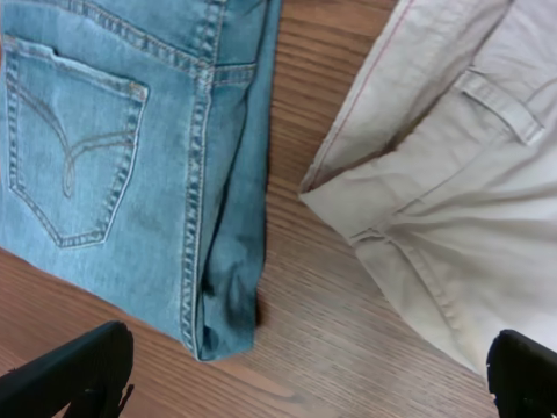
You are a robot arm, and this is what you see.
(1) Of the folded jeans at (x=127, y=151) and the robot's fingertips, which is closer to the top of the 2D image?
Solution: the folded jeans at (x=127, y=151)
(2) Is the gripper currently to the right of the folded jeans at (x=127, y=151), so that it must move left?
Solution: yes
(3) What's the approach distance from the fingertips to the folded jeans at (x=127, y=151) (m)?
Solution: about 0.175 m
